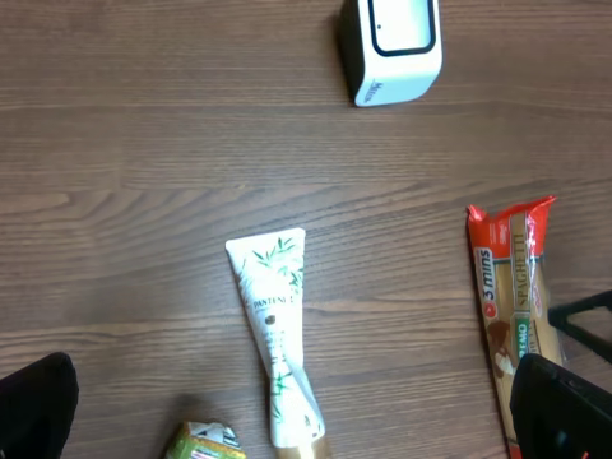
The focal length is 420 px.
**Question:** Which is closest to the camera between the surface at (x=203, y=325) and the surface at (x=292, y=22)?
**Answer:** The surface at (x=203, y=325).

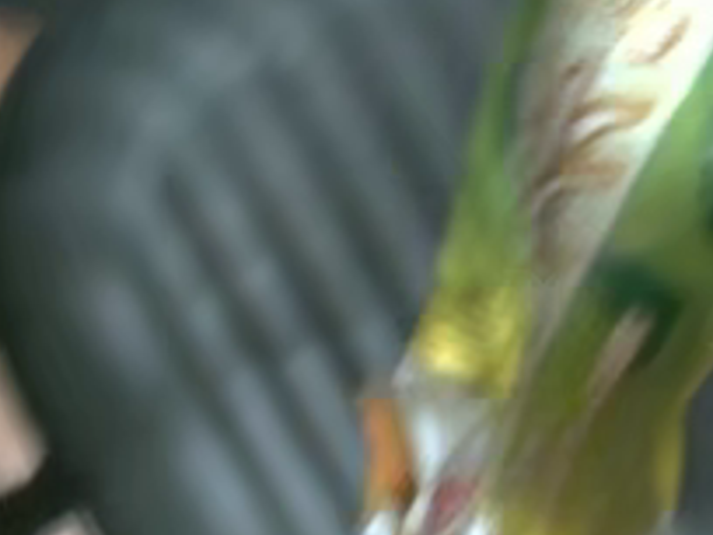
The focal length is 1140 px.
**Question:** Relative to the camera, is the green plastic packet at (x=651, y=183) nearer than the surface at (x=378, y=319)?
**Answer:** Yes.

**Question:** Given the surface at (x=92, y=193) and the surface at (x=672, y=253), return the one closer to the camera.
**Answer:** The surface at (x=672, y=253).

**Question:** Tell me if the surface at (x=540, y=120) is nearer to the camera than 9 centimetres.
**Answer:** No.

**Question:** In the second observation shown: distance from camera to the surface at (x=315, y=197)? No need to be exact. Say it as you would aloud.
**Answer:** Nineteen centimetres.

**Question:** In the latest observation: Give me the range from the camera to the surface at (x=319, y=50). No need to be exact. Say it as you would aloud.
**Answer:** Nineteen centimetres.

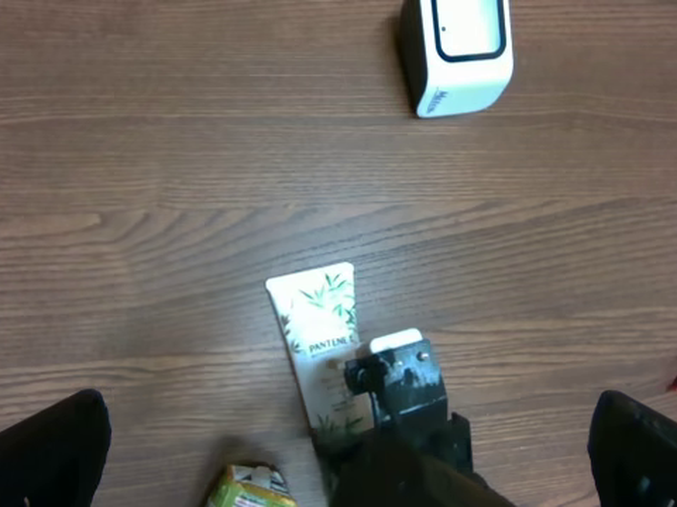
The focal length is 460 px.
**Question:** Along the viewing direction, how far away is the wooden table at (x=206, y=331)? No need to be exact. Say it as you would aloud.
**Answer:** Thirty-eight centimetres.

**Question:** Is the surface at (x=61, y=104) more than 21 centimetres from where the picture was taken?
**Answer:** Yes.

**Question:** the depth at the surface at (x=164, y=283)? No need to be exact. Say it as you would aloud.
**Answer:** Thirty-nine centimetres.

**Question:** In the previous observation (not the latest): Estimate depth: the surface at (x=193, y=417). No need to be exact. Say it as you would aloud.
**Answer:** Twenty centimetres.

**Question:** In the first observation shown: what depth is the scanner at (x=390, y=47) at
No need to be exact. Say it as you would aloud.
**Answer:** Forty-two centimetres.

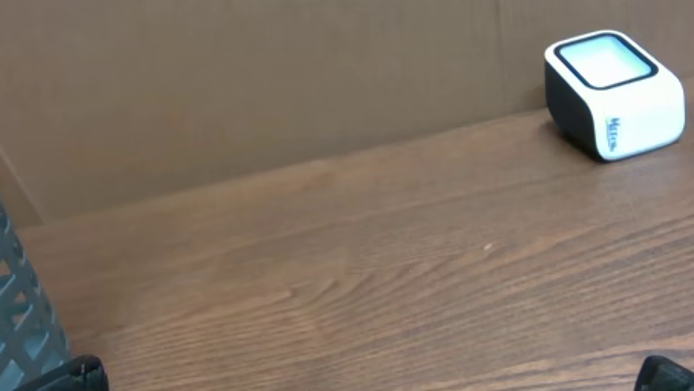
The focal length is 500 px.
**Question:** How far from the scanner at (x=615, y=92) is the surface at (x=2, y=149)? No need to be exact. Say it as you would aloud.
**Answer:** Sixty-nine centimetres.

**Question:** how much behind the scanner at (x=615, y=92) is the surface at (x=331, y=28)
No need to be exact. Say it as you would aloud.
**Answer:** Eleven centimetres.

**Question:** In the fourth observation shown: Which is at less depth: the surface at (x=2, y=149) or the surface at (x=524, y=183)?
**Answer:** The surface at (x=524, y=183).

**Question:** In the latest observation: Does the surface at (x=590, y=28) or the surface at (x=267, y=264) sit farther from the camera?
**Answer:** The surface at (x=590, y=28).

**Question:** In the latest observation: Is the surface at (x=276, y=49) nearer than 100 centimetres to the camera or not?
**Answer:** Yes.

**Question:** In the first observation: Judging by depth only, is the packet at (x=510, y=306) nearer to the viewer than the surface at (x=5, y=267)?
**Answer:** No.

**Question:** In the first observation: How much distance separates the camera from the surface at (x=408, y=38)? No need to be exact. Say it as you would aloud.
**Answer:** Forty-two centimetres.

